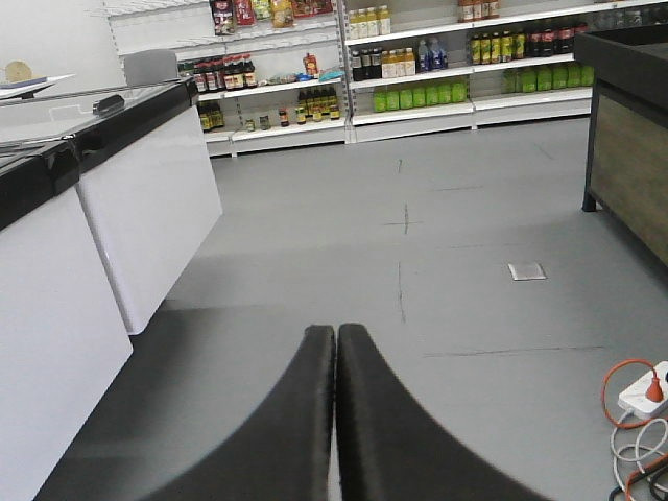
Operator: in the picture how much farther away the surface at (614, 195) is than the surface at (125, 422)
Answer in feet.
Robot: 1.6ft.
Operator: Tell me the distance between the camera and the surface at (78, 356). Answer in feet.
Robot: 3.4ft.
Operator: how far is it the surface at (78, 356) to the surface at (195, 286)
Answer in feet.
Robot: 3.8ft.
Operator: How much distance separates the camera from the surface at (195, 286)? Answer in feet.
Robot: 7.2ft.
